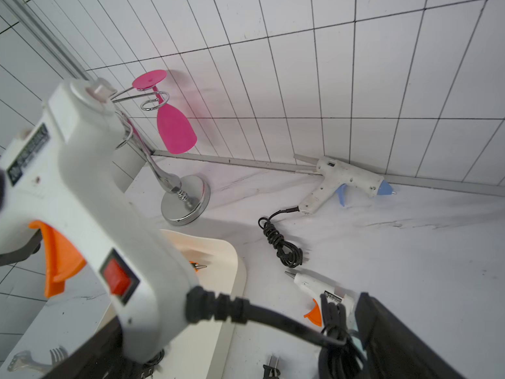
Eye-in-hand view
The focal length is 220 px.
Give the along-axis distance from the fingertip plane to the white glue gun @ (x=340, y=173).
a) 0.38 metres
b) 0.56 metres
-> a) 0.38 metres
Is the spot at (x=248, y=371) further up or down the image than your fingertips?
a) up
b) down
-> b) down
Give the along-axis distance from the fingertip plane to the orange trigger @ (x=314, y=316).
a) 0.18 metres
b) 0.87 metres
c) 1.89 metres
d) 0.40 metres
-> a) 0.18 metres
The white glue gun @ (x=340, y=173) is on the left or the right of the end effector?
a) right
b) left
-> a) right
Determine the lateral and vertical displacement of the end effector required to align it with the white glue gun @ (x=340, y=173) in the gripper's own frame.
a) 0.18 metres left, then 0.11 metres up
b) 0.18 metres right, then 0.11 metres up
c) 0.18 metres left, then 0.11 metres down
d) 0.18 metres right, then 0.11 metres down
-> d) 0.18 metres right, then 0.11 metres down
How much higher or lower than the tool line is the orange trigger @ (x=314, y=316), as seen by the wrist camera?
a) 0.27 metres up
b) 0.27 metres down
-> b) 0.27 metres down
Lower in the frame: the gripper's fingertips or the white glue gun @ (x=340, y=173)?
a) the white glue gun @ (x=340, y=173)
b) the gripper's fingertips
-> b) the gripper's fingertips
